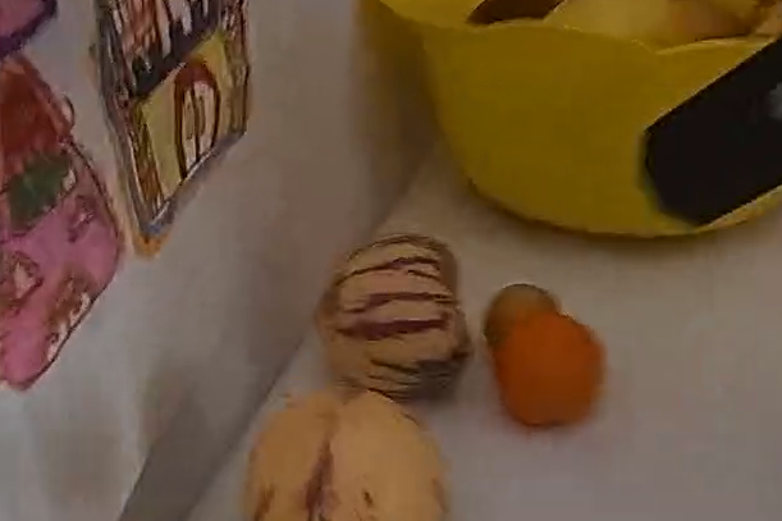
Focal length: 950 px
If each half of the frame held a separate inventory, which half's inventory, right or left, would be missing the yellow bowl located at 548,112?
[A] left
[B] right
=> A
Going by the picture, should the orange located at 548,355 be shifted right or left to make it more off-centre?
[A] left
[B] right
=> B
